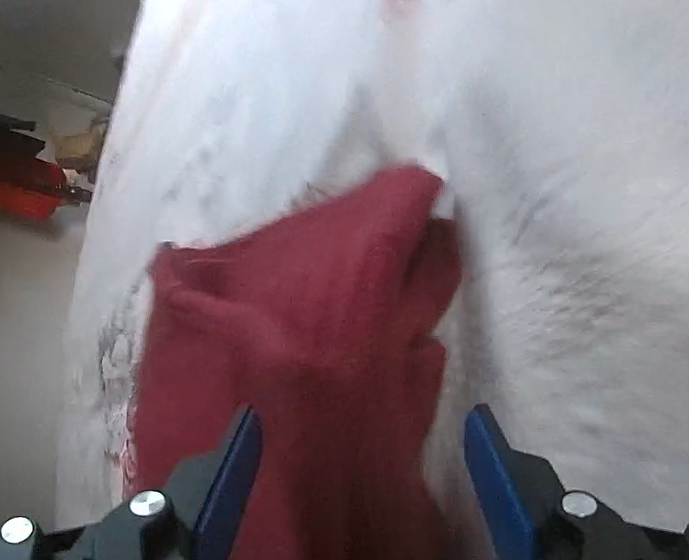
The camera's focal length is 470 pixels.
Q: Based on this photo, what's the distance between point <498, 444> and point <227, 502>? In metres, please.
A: 0.062m.
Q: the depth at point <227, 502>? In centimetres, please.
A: 9.0cm.
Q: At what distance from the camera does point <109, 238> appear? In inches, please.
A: 26.7in.
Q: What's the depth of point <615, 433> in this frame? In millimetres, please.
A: 122mm.
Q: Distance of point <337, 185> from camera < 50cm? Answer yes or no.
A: Yes.
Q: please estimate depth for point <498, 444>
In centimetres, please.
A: 9.5cm.
